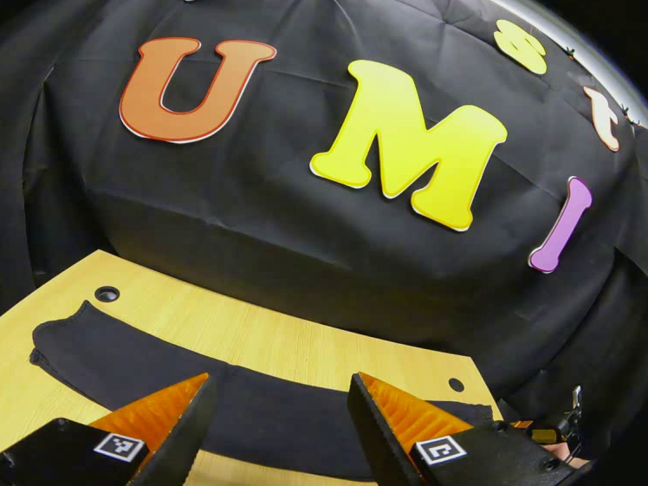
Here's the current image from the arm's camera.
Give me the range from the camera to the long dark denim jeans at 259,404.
Maybe 336 mm.

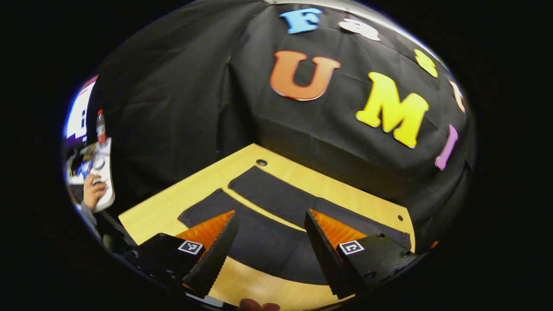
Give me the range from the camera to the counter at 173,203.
Maybe 286 mm.

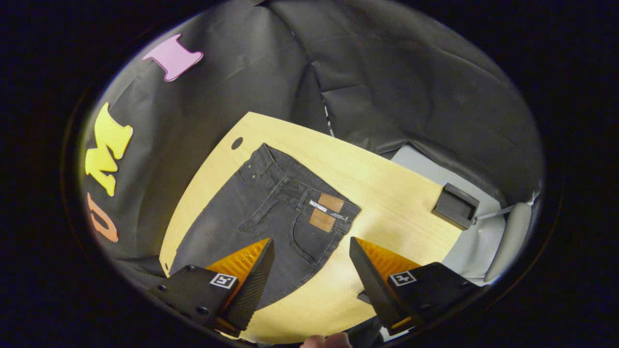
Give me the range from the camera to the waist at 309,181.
Maybe 270 mm.

